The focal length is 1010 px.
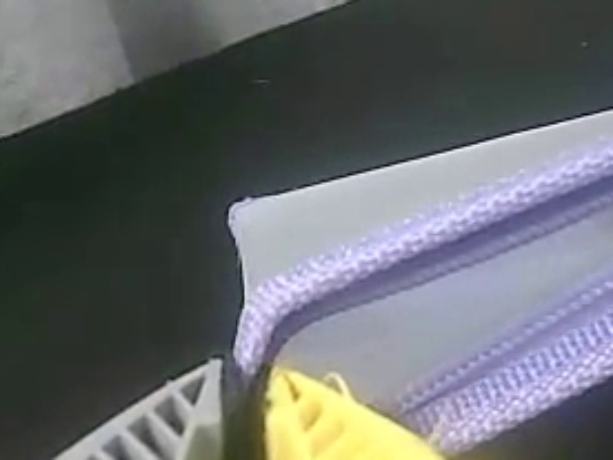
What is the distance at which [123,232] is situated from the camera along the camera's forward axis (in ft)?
1.302

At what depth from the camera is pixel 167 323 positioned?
1.135 feet

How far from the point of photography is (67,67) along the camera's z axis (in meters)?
0.467

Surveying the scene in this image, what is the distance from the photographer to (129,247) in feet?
1.271

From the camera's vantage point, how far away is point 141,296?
0.363 metres

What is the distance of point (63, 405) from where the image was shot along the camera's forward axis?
0.328m

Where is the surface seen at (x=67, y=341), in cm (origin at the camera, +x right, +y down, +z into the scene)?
(-8.3, 3.9, 35.4)

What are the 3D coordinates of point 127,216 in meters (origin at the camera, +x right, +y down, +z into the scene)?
(-0.071, -0.005, 0.405)

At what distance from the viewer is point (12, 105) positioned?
459mm

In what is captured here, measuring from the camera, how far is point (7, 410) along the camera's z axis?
334mm

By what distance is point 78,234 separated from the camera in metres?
0.403
